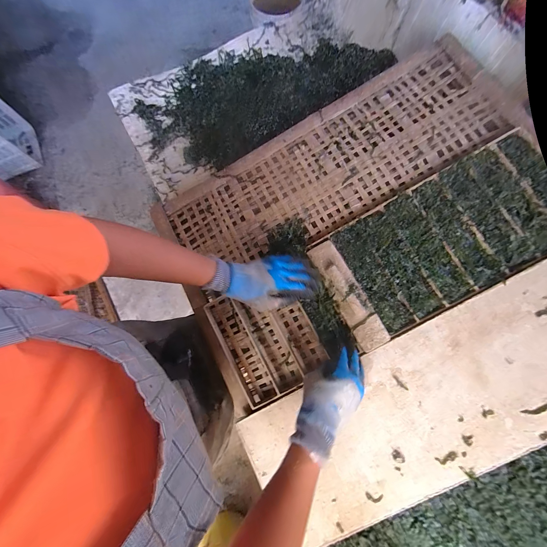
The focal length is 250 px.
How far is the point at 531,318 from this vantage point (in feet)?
1.396

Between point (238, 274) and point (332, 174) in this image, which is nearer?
point (238, 274)

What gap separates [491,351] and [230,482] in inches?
45.64

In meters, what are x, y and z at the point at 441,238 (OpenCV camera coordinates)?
(0.319, -0.067, 0.479)

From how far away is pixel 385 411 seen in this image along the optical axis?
447mm

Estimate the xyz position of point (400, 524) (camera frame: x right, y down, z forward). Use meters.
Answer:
(0.213, 0.421, 0.422)

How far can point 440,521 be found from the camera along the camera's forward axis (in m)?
0.414

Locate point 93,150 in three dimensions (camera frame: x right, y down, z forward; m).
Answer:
(-1.077, -0.735, 1.507)

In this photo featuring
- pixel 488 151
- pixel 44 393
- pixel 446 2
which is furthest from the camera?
pixel 446 2

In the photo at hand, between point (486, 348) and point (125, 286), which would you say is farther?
point (125, 286)

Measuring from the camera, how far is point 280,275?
0.440m

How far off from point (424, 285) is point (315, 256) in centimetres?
21.1

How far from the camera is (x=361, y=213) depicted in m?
0.520

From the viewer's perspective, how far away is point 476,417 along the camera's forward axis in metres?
0.417

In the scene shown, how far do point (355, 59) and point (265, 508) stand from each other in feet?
3.417

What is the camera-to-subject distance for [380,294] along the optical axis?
0.486 metres

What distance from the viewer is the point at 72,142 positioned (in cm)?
151.7

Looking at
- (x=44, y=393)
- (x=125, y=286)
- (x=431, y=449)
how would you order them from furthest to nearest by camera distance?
(x=125, y=286) → (x=431, y=449) → (x=44, y=393)

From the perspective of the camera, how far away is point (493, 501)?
404 millimetres

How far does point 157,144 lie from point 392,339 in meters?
0.776

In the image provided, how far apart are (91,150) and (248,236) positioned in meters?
1.544

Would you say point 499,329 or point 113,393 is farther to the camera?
point 499,329

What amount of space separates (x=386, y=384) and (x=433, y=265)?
237mm
